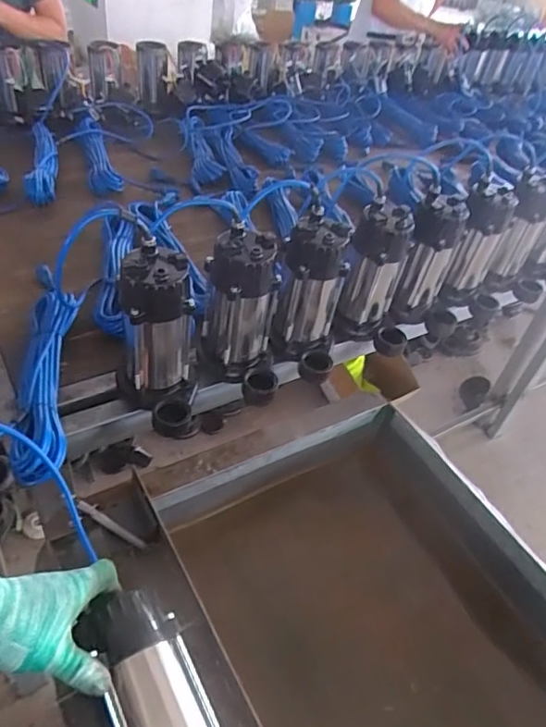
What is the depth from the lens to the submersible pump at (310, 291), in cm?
83.9
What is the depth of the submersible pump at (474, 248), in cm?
102.5
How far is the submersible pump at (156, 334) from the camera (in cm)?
72.9
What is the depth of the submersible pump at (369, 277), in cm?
92.4
